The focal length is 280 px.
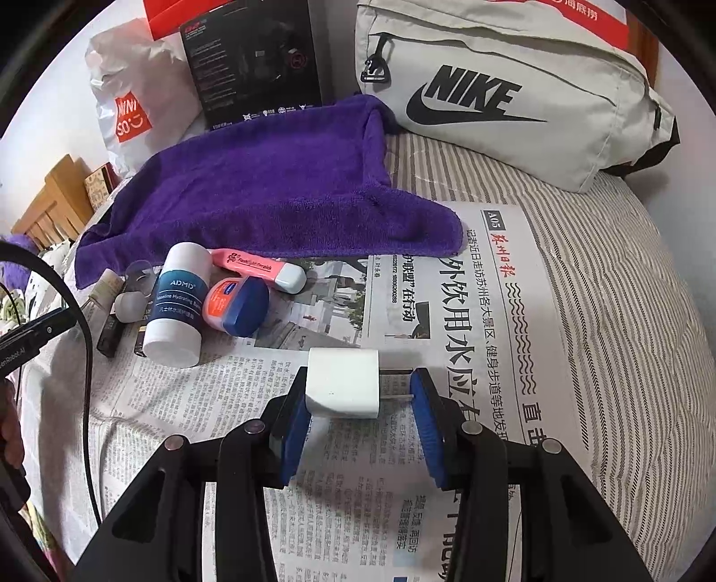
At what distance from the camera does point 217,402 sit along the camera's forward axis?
4.95 inches

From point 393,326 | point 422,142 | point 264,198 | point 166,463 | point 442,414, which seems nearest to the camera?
point 166,463

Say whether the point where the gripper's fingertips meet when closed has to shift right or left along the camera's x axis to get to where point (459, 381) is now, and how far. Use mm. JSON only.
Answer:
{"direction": "right", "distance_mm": 45}

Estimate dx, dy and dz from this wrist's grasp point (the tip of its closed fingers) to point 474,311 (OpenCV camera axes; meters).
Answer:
(0.060, -0.032, 0.014)

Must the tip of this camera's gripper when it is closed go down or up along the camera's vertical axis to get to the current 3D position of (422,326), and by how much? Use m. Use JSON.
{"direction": "up", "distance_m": 0.025}

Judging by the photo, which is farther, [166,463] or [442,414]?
[442,414]

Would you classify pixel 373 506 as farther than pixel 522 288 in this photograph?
No

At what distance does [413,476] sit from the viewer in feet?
0.326

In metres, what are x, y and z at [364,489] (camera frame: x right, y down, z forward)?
(0.000, 0.078, 0.098)

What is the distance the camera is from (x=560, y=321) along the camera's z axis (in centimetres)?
13.7

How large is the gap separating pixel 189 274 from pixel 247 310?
0.159ft

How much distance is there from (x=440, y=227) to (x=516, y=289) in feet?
0.195

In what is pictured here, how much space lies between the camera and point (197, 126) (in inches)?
13.45

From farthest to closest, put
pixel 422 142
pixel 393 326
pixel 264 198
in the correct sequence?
1. pixel 422 142
2. pixel 264 198
3. pixel 393 326

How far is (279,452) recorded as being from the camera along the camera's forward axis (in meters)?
0.066

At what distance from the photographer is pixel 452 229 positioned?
0.158 meters

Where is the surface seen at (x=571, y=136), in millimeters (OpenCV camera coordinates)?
(193, -156, 165)

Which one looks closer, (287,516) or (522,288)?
(287,516)

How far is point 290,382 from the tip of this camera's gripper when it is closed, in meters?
0.038

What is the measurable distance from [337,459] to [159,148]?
1.705ft

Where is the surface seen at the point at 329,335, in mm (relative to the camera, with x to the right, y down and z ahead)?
(-19, 17, 146)

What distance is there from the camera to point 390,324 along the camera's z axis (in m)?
0.146

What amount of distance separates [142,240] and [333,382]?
197 millimetres

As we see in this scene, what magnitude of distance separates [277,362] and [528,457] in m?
0.123

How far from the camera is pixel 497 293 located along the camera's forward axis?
0.147 meters

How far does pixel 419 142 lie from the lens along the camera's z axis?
0.265 metres

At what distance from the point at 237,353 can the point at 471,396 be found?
0.126m
